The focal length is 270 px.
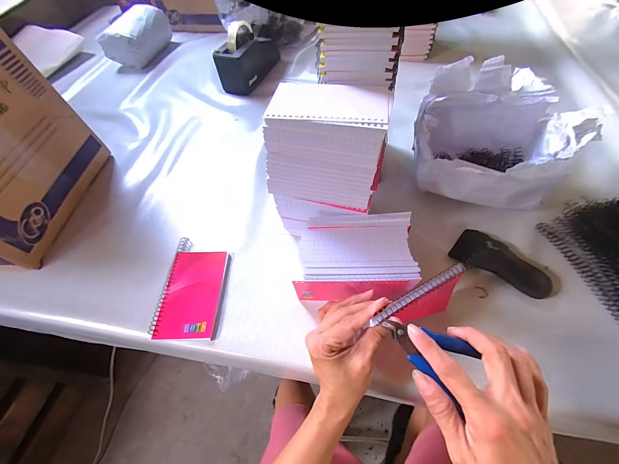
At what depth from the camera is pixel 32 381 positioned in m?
0.888

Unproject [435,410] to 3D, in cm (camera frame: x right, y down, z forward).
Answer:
(9.9, 14.1, 21.1)

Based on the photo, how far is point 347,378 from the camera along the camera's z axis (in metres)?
0.259

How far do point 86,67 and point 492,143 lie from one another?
1.081m

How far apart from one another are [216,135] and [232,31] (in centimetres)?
24.5

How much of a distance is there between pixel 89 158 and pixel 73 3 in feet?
3.596

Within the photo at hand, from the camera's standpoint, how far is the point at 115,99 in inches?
27.27

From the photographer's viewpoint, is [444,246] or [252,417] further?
[252,417]

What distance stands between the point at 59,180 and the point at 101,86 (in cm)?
40.9

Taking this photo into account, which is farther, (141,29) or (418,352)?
(141,29)

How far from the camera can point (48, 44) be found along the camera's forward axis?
0.766 m

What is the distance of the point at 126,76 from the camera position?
77.0cm

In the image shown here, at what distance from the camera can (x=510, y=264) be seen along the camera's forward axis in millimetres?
363

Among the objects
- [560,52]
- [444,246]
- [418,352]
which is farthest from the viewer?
[560,52]

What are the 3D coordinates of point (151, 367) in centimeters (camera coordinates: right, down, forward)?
(-62.1, 53.6, 105.7)

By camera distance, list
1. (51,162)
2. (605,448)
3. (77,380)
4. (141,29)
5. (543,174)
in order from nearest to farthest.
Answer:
1. (543,174)
2. (51,162)
3. (141,29)
4. (605,448)
5. (77,380)

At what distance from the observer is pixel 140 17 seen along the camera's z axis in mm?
750

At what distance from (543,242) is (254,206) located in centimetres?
45.1

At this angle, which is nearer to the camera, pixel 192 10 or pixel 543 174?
pixel 543 174

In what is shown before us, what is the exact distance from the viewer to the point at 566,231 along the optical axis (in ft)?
1.255

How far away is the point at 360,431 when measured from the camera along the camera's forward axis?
960mm

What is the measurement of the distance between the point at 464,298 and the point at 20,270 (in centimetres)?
64.7

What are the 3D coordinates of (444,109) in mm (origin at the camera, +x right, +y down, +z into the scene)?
(226, -205, 448)
